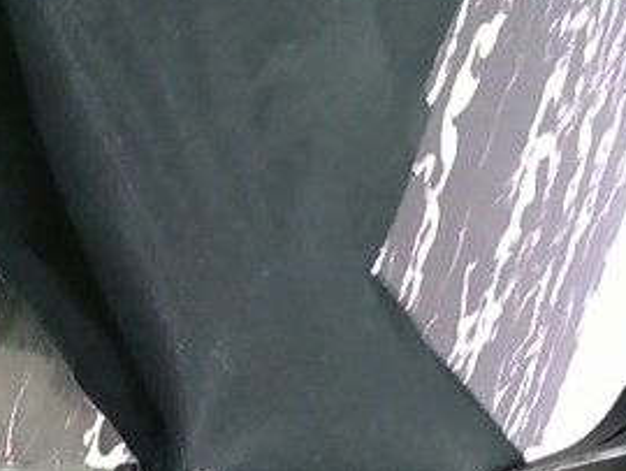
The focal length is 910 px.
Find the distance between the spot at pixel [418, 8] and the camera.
41.7 cm.
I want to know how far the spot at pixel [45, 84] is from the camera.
22.9 cm.
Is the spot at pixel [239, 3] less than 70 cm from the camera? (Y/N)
Y.
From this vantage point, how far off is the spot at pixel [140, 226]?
26.1 cm.
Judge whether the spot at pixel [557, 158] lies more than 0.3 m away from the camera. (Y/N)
Y.
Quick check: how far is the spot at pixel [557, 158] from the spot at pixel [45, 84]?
47.6 cm.
